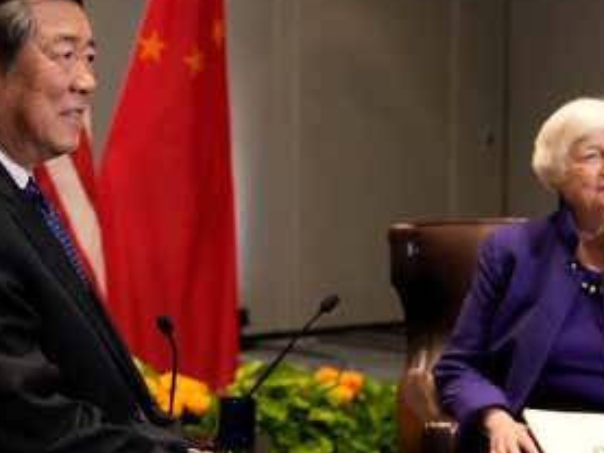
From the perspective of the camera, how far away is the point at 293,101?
24.1 ft

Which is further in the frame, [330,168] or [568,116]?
[330,168]

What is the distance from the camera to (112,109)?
6.35 meters

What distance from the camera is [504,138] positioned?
345 inches

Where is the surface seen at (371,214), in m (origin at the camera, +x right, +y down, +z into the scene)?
(0.43, -0.07, 7.88)

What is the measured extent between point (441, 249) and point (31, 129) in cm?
140

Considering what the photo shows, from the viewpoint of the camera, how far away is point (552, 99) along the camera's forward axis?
27.8 ft

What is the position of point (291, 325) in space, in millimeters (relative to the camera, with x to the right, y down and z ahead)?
(-64, 577, 7452)

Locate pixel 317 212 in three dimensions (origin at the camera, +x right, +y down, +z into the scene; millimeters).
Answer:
(89, -82, 7544)

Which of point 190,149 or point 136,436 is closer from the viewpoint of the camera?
point 136,436

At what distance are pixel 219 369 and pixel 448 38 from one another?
3811mm

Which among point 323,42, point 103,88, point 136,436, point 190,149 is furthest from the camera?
point 323,42

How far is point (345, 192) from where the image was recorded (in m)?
7.70

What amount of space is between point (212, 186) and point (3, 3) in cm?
337

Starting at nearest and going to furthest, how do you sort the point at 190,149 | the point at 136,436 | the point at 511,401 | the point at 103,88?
the point at 136,436 < the point at 511,401 < the point at 190,149 < the point at 103,88

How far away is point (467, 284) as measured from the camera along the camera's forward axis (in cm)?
301

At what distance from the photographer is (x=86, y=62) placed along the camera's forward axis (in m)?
1.87

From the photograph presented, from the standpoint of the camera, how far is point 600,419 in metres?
2.38

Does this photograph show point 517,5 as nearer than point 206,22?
No

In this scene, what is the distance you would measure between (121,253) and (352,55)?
312 centimetres

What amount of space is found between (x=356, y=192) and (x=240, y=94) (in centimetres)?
105

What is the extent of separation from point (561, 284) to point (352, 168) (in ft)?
17.2

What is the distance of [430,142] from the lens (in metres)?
8.21
